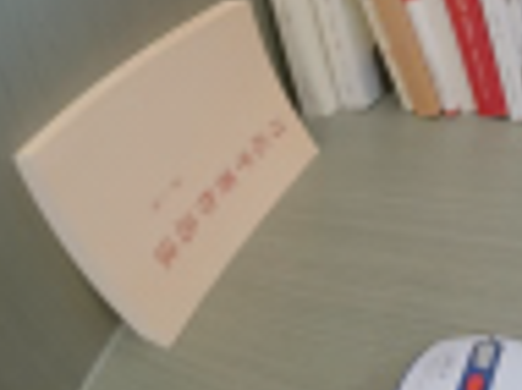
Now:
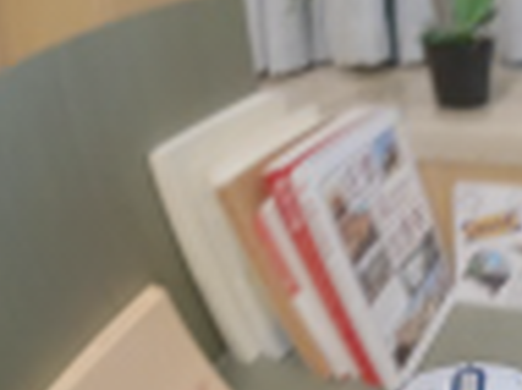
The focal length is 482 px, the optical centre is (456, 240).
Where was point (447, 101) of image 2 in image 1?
out of view
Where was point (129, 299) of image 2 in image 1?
[199, 9]
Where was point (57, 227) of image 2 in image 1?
out of view
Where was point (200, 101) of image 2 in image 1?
out of view
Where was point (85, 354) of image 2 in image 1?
[136, 58]
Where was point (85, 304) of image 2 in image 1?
out of view
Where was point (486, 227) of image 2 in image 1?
out of view
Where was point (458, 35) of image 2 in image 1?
out of view
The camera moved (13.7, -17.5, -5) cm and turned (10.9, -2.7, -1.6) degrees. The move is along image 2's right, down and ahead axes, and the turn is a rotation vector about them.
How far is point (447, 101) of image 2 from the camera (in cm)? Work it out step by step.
Same point in image 1: out of view, so can't triangulate
Depth ≈ 53.7 cm
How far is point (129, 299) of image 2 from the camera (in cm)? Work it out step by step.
Same point in image 1: (199, 9)
Lens distortion: too large to triangulate
Depth ≈ 37.5 cm
